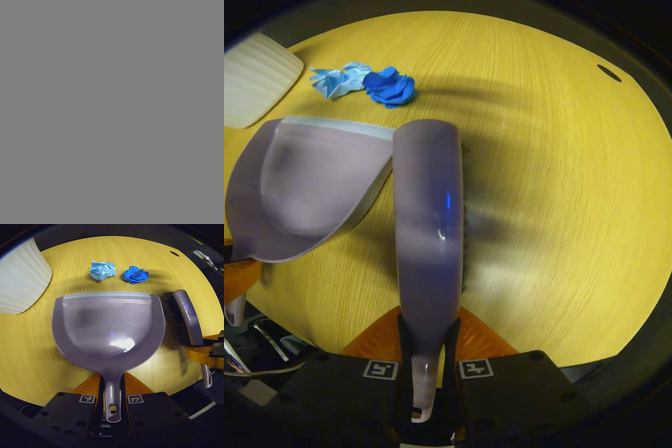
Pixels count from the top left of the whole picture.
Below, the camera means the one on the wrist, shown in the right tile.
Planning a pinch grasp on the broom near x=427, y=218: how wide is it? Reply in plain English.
That'd be about 0.035 meters.
